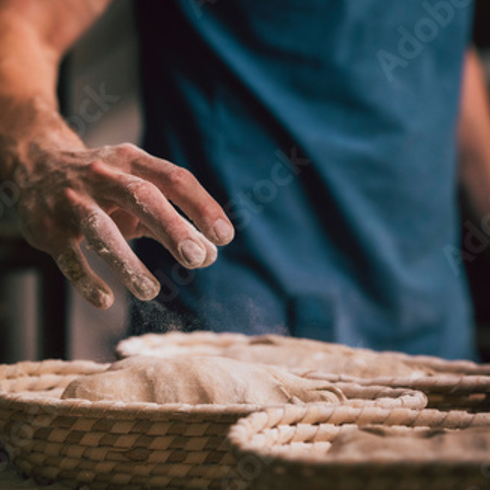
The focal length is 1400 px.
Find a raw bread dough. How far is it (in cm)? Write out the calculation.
Location: (198, 383)
Edges: (74, 380), (343, 395)
Size in the image = sqrt((343 - 74)**2 + (395 - 380)**2) = 269 px
Physical size ~ 20.3 cm
Distance = focal length * physical size / size in the image = 1400 * 20.3 / 269 = 105.7 cm
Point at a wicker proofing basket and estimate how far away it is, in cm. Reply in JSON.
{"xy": [433, 386], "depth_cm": 112.5}
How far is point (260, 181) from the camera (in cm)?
153.3
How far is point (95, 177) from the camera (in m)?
1.114
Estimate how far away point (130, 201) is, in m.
1.080
